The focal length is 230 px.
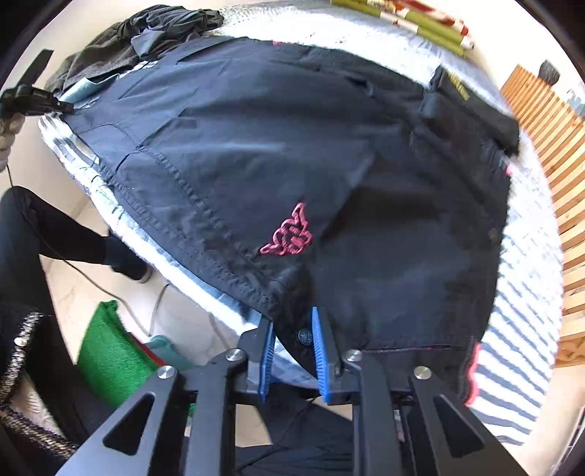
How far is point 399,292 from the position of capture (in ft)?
0.51

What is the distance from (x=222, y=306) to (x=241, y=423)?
2.002ft

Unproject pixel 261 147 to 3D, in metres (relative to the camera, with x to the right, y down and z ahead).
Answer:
(-0.027, -0.089, 0.174)

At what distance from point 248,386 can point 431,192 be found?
0.22m

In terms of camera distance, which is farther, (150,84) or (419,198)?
(150,84)

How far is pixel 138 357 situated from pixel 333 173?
37.0 centimetres

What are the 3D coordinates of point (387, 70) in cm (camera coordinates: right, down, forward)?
(16.0, -31.1, 26.4)

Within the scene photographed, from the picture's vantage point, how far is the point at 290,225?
15.9cm

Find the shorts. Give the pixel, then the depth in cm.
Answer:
(292, 164), 17.1 cm

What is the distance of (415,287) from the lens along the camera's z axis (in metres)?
0.16

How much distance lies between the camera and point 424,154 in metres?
0.19

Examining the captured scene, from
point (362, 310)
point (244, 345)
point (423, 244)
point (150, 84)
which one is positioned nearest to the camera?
point (244, 345)

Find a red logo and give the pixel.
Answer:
(288, 234)

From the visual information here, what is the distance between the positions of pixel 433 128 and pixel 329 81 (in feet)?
0.46

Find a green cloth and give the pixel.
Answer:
(109, 351)

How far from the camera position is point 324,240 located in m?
0.16

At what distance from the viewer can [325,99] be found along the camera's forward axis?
0.611ft

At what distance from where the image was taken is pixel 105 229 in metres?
0.63

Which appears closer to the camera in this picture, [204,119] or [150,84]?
[204,119]

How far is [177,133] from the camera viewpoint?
0.18 metres
